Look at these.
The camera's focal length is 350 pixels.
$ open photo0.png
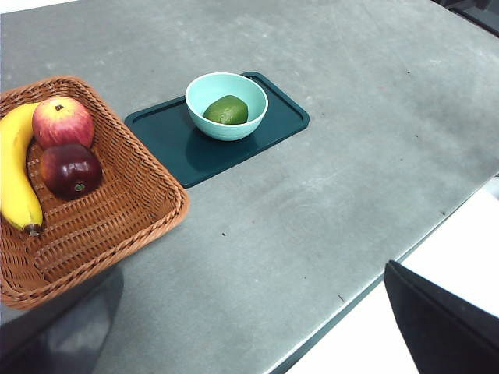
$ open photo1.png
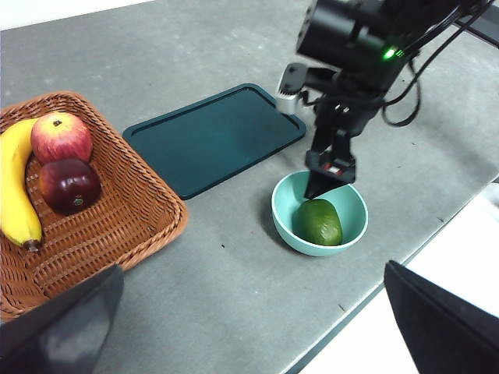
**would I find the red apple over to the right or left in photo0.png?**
left

